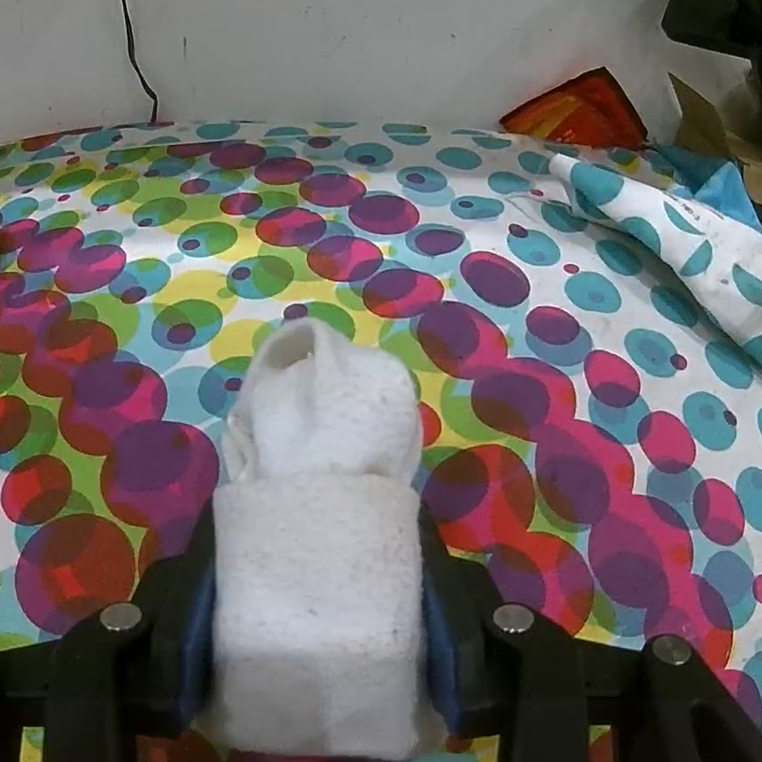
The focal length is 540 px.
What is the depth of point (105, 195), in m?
0.242
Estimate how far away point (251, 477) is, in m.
0.103
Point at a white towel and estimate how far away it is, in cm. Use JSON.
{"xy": [318, 626], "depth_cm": 7.8}
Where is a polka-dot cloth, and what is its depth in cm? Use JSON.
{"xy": [665, 439], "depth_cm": 14.6}
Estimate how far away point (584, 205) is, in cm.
21.5
